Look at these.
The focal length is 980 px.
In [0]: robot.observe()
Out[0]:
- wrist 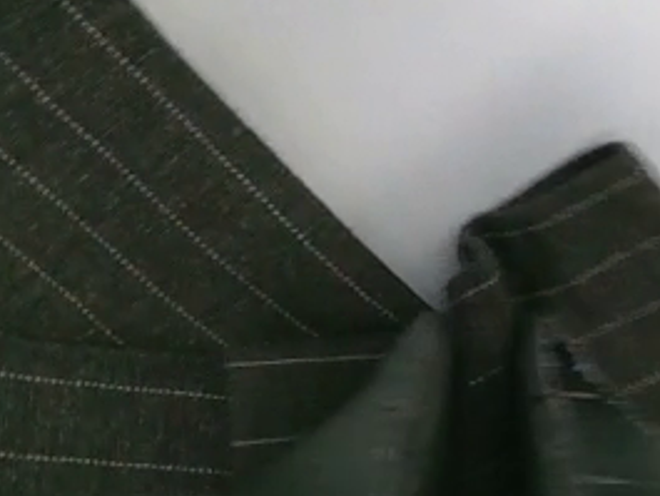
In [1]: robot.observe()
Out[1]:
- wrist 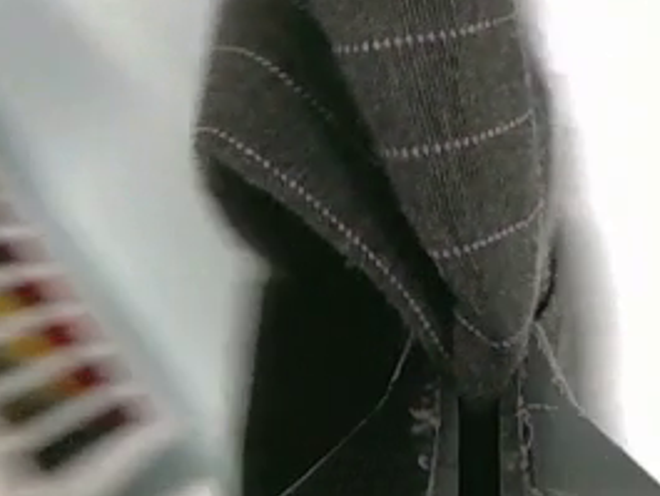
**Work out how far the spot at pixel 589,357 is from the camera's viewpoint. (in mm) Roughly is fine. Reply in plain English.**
389 mm, roughly.

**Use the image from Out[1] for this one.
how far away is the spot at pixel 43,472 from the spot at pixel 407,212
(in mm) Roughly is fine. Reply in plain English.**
Approximately 268 mm.

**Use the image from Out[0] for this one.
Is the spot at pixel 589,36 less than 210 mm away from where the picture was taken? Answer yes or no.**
Yes

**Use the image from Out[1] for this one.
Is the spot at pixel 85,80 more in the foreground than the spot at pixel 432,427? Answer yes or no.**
No

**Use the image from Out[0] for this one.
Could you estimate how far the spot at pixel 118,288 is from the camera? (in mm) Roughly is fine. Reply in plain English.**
It's roughly 142 mm from the lens.

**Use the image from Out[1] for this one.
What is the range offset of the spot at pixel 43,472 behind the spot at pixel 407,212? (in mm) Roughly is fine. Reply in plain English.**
It's 235 mm deeper.

